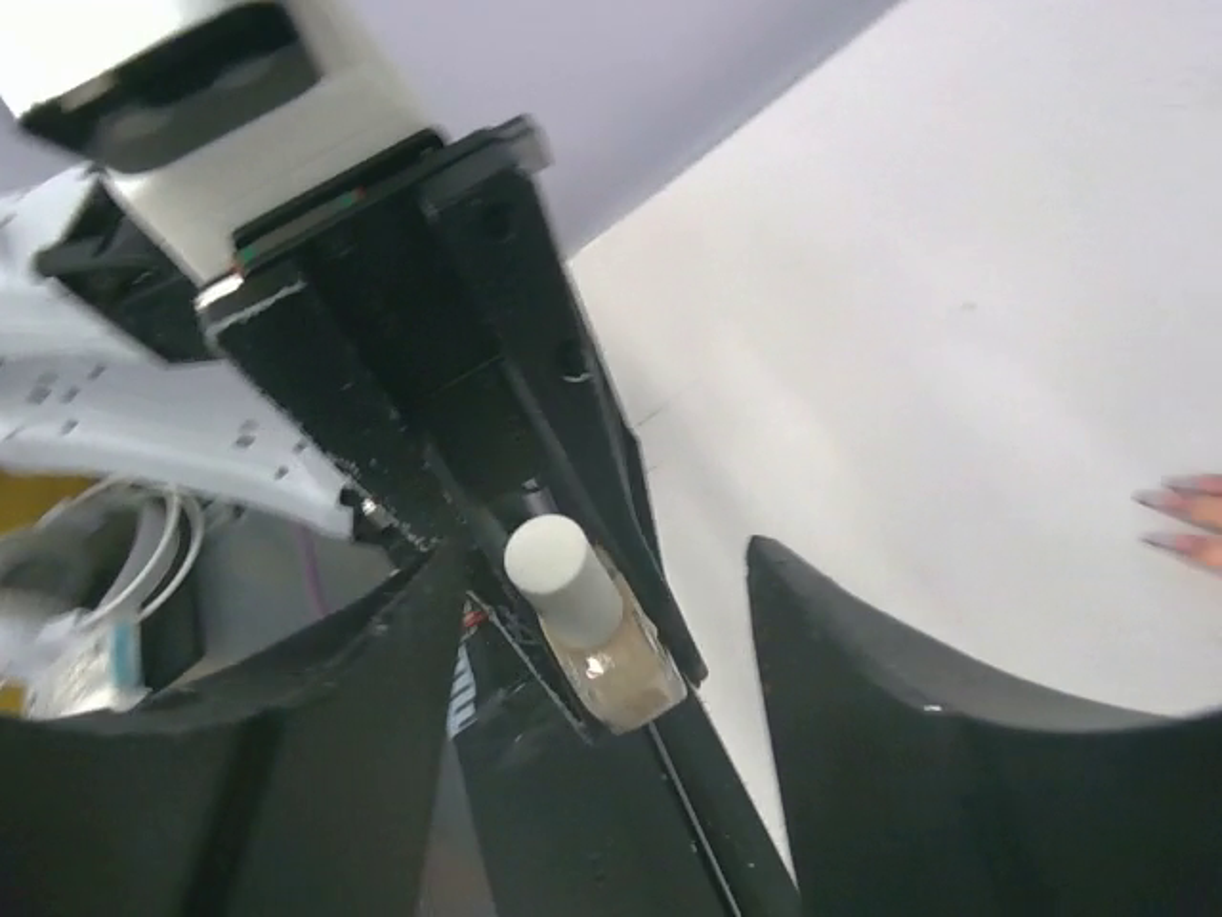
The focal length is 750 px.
I'm curious, is the bottle at column 617, row 663 narrower than 0.7 cm?
no

Is the white cap at column 554, row 564 more than 3 cm wide?
no

